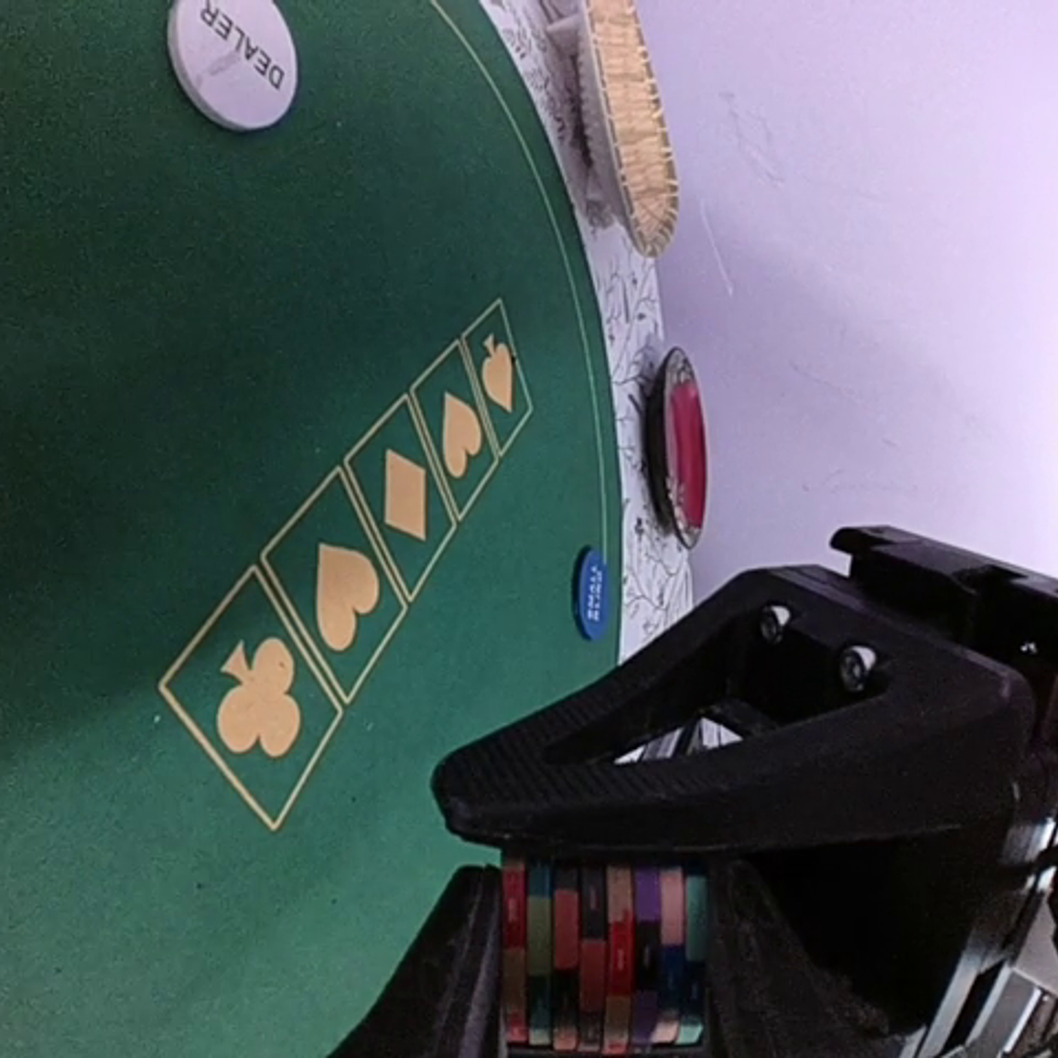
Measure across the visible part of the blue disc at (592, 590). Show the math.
Actual size ≈ 5.0 cm
Edge pixels: (592, 547), (592, 640)
Size in the image = 640 - 547 = 93 px
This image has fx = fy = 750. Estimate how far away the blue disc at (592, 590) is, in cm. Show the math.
Distance from the camera = focal length · actual size / size in the image = 750 · 5.0 / 93 = 40.3 cm
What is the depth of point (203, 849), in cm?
14.6
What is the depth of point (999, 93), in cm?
52.4
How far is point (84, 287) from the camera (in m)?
0.12
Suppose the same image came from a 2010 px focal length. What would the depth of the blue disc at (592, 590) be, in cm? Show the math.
Distance from the camera = focal length · actual size / size in the image = 2010 · 5.0 / 93 = 108.1 cm
